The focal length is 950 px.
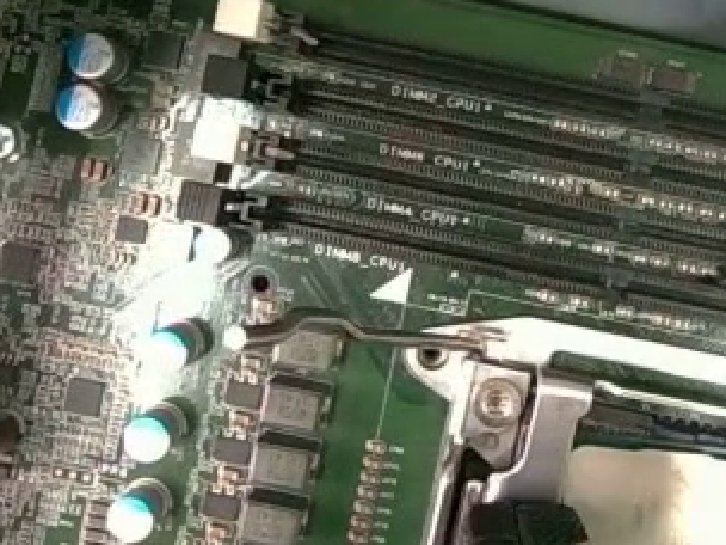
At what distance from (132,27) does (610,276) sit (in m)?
0.095

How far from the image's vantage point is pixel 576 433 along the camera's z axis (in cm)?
16.3

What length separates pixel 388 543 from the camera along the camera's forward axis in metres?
0.173

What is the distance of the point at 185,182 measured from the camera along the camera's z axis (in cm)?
15.2

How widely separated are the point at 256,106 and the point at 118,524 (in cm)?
7.4

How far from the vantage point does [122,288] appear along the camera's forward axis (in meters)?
0.173

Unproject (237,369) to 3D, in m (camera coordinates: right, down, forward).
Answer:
(-0.022, 0.017, 0.173)

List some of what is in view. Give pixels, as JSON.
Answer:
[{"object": "thin wire lever", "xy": [345, 328]}]

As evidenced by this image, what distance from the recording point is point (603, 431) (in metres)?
0.163

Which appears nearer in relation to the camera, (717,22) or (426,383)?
(717,22)

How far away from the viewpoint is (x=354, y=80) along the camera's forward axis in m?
0.164

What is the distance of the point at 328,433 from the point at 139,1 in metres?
0.084

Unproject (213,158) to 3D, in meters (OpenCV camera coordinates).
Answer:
(-0.024, -0.018, 0.153)

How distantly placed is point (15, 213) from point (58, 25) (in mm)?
34

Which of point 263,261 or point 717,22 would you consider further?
point 263,261

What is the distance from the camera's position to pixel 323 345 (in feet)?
0.538

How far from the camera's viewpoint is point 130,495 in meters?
0.169
